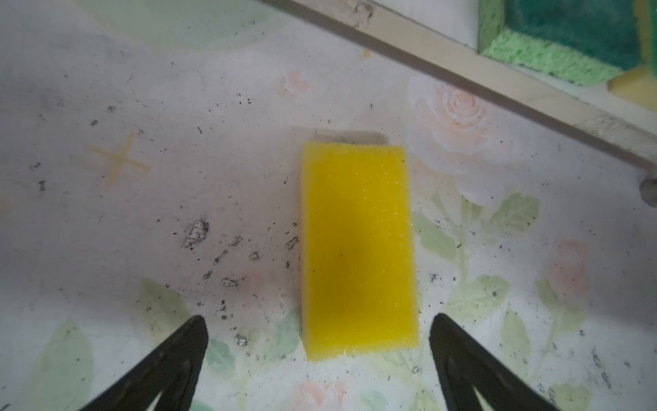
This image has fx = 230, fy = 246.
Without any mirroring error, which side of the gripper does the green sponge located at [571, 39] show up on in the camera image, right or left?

right

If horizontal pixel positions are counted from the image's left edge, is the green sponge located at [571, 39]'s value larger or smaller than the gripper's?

larger

